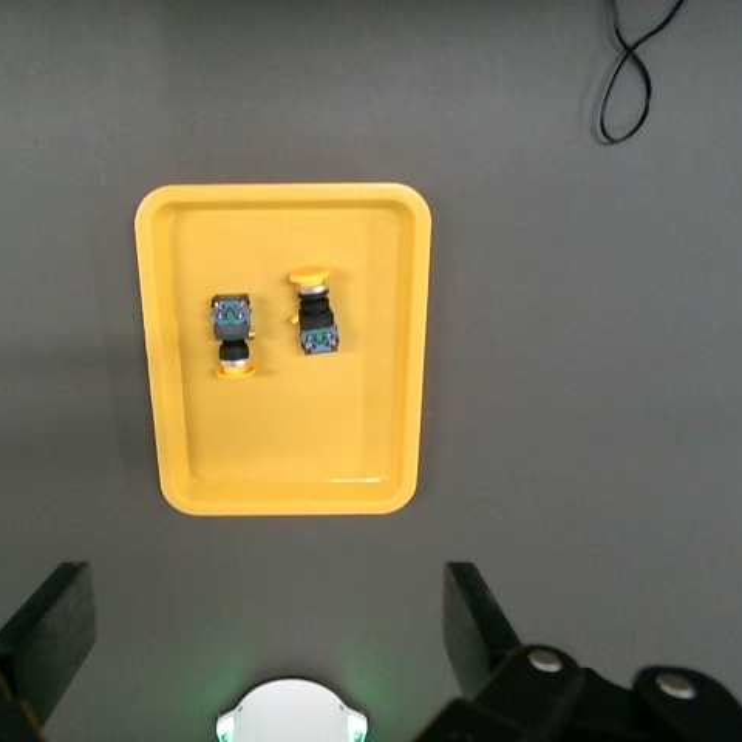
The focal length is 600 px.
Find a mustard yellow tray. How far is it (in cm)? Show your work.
Location: (311, 433)
Endpoints: (283, 186), (283, 513)
Apparent size = 513 - 186 = 327 px
Actual size ≈ 33.5 cm
Distance = focal length * actual size / apparent size = 600 * 33.5 / 327 = 61.5 cm
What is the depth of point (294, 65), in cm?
52.1
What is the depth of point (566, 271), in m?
0.577
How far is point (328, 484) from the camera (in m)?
0.652
